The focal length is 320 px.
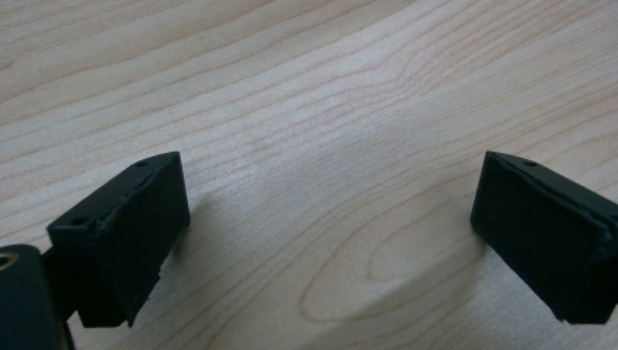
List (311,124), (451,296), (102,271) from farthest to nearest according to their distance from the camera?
(311,124), (451,296), (102,271)

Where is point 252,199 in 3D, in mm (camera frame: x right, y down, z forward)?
(-17, 8, 100)

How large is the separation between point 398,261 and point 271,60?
8.5cm

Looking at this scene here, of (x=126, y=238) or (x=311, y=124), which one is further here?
(x=311, y=124)

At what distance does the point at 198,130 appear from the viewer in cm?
10.9

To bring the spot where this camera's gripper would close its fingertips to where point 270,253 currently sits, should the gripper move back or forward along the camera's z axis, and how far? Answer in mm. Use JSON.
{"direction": "back", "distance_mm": 19}

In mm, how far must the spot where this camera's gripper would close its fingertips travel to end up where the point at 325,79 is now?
43

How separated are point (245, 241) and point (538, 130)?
0.354 feet

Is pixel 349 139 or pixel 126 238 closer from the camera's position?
pixel 126 238

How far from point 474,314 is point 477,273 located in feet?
0.04

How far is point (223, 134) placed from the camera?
4.27 inches

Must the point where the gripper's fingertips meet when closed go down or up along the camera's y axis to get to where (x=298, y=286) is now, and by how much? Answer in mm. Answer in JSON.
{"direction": "down", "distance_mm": 25}

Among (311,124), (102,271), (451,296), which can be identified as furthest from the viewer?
(311,124)

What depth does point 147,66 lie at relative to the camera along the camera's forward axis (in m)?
0.12

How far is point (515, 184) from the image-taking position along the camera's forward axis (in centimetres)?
7.4

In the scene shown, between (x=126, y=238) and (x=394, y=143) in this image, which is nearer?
(x=126, y=238)

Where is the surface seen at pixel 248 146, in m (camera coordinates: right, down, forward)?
(-0.020, -0.009, 0.107)

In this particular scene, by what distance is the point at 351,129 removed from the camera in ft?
0.36

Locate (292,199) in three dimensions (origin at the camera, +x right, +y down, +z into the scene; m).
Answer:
(-0.005, 0.008, 0.100)

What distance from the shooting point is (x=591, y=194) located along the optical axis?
6.4 cm

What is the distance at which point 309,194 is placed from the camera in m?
0.10

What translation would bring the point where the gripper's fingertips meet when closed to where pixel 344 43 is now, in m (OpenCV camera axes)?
(0.004, -0.059, 0.013)

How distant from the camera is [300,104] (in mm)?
114

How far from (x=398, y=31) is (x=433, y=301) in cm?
10.2

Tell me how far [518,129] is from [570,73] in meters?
0.04

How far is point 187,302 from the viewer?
0.09 m

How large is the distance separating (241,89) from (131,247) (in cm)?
7.0
